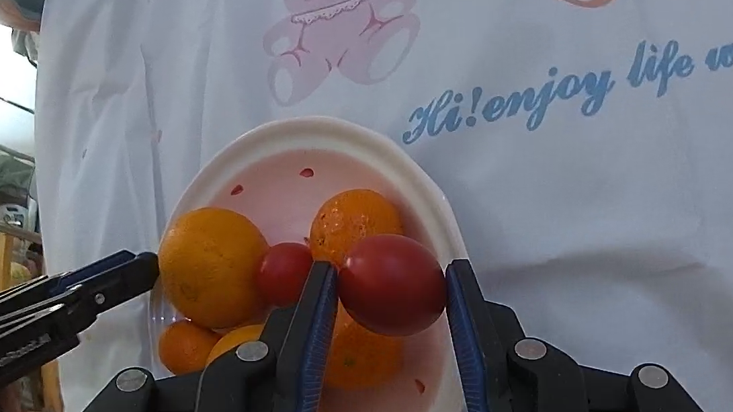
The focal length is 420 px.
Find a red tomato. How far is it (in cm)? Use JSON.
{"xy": [391, 283], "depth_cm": 11.2}
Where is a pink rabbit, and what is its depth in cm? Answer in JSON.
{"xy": [342, 25], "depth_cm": 23.7}
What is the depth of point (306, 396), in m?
0.070
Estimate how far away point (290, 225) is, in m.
0.216
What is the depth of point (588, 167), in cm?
14.9
